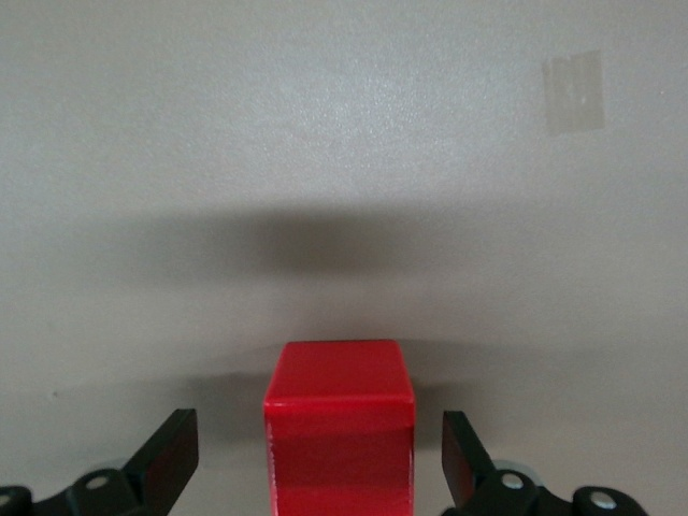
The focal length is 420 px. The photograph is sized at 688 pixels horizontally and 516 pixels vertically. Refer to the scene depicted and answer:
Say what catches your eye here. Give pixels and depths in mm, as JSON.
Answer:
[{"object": "red block", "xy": [339, 403], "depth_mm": 127}]

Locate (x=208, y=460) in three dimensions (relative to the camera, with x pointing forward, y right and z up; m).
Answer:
(0.186, -0.063, -0.089)

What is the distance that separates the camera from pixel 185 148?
0.519ft

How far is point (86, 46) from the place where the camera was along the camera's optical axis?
0.493 feet

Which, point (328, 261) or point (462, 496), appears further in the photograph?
point (328, 261)

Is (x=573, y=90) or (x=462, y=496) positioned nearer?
(x=462, y=496)

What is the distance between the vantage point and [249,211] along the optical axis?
0.163 meters

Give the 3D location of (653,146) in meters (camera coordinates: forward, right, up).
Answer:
(0.160, 0.118, 0.045)

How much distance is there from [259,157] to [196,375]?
96 millimetres

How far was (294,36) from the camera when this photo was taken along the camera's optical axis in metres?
0.150

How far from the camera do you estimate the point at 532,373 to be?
179 millimetres

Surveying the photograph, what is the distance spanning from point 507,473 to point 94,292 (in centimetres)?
16.4

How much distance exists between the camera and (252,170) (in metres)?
0.160

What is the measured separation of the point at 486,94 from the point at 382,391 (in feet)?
0.375

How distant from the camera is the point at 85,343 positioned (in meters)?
0.174

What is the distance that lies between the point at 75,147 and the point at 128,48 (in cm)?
4.2

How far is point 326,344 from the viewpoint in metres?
0.170

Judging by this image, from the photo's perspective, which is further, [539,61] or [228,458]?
[228,458]
